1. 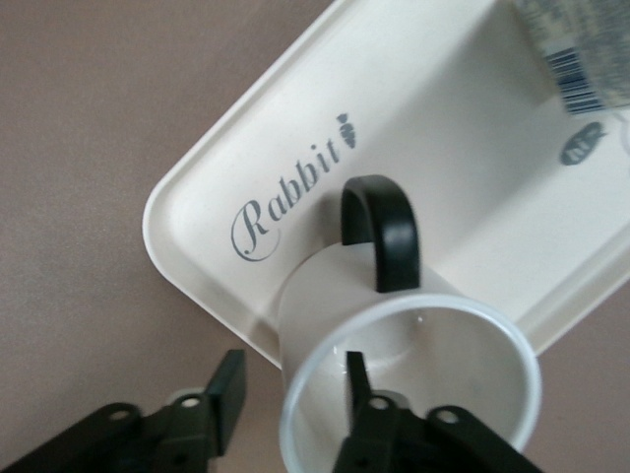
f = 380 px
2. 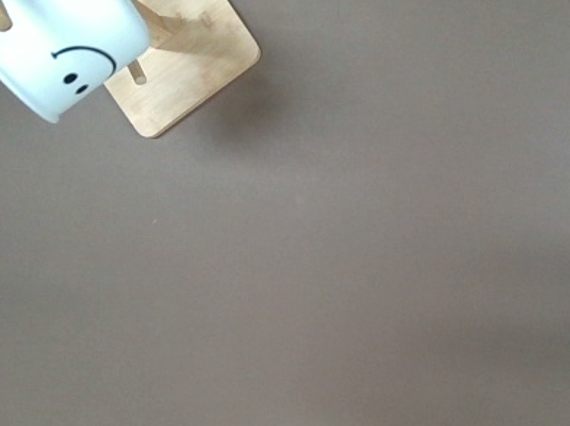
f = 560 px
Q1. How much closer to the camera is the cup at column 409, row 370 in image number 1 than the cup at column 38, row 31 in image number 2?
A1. 0.134 m.

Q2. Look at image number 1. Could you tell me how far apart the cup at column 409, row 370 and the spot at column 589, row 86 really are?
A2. Roughly 0.166 m.

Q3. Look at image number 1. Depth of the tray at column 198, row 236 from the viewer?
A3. Roughly 0.189 m.

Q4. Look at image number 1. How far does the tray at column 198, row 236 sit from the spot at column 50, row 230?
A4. Roughly 0.070 m.

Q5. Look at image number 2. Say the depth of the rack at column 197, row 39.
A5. Roughly 0.624 m.

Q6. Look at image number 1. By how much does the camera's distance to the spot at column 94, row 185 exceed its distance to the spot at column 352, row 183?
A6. Roughly 0.027 m.

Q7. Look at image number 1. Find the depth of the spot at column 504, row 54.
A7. Roughly 0.187 m.

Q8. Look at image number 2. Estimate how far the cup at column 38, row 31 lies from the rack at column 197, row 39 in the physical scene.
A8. Roughly 0.289 m.

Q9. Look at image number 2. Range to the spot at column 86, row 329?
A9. Roughly 0.680 m.

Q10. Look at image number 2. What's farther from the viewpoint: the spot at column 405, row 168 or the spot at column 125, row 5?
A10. The spot at column 405, row 168.

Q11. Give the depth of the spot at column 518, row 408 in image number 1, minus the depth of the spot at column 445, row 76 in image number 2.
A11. -0.445 m.

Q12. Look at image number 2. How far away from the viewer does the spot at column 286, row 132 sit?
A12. Roughly 0.622 m.

